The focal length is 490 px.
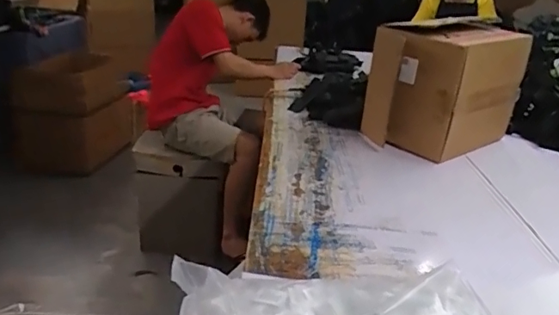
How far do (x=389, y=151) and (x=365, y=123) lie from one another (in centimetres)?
15.3

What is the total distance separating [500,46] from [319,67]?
1315 mm

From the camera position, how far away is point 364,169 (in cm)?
137.0

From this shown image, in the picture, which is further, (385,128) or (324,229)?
(385,128)

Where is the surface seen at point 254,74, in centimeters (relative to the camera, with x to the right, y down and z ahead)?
(-13.0, -42.5, 250.3)

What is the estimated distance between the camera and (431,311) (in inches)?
26.45

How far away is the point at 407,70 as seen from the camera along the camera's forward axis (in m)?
1.463

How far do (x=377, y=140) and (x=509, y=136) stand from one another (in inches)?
20.03

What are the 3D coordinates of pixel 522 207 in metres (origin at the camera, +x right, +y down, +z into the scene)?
(0.710, 0.147, 1.454)

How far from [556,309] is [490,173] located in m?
0.770

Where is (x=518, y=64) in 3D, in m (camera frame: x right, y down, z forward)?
(0.748, -0.290, 1.552)

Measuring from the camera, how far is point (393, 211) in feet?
3.756

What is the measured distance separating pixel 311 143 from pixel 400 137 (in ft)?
0.884

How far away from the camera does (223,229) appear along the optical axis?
2.087 metres

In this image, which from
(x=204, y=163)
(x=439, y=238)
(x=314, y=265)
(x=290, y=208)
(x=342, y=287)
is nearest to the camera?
(x=342, y=287)

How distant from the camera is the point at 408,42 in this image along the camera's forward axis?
4.753 feet

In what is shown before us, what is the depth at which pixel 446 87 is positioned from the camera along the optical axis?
139.3 cm

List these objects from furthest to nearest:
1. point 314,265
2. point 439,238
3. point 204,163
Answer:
point 204,163 → point 439,238 → point 314,265

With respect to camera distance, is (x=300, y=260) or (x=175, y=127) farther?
(x=175, y=127)

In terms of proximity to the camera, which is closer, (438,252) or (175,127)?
(438,252)

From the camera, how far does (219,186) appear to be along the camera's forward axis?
7.002 ft

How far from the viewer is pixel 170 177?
2186 mm

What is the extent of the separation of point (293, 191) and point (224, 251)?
984 mm
